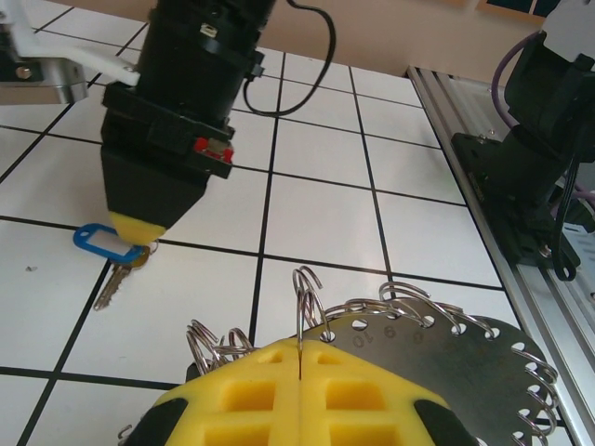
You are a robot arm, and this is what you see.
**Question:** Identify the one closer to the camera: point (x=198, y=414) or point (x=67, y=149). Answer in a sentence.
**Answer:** Of point (x=198, y=414) and point (x=67, y=149), the one in front from the camera's view is point (x=198, y=414).

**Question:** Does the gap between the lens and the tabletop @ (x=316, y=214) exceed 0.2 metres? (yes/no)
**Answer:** Yes

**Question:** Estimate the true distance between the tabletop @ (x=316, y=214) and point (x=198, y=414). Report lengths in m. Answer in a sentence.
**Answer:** The distance separating the tabletop @ (x=316, y=214) and point (x=198, y=414) is roughly 0.261 metres.

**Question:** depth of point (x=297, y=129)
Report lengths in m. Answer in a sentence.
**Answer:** Seen from the camera, point (x=297, y=129) lies at a depth of 0.403 metres.

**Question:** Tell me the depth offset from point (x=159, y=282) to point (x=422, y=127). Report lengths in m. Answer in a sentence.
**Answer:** Measured from the camera, point (x=422, y=127) sits behind point (x=159, y=282) by 0.225 metres.

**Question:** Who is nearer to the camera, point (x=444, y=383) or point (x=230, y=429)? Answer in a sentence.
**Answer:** Of point (x=230, y=429) and point (x=444, y=383), the one nearer the lens is point (x=230, y=429).

